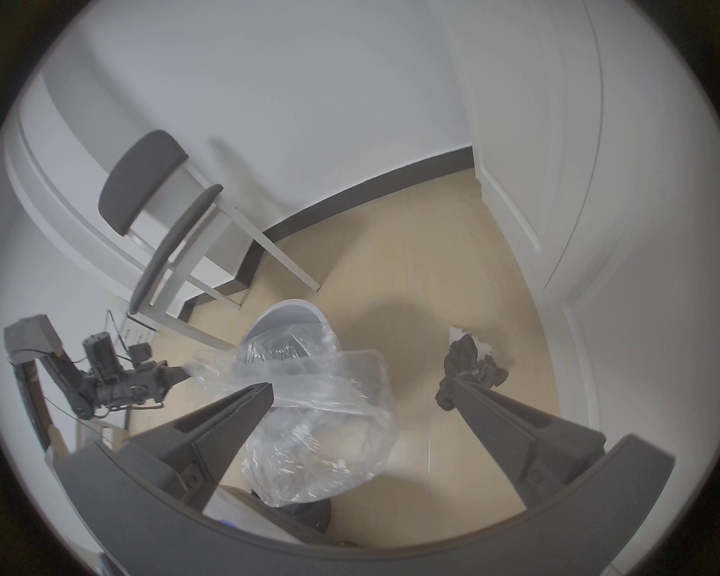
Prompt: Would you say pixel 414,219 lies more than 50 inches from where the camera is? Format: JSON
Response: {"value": false}

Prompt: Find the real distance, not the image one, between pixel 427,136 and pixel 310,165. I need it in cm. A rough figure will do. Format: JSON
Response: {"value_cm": 45}

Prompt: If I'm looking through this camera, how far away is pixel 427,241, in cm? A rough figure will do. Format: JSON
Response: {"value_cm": 55}

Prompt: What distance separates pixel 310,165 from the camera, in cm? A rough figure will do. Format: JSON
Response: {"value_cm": 67}

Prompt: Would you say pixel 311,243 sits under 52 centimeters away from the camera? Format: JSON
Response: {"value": false}

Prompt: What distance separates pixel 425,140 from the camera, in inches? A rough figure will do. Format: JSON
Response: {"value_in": 22}

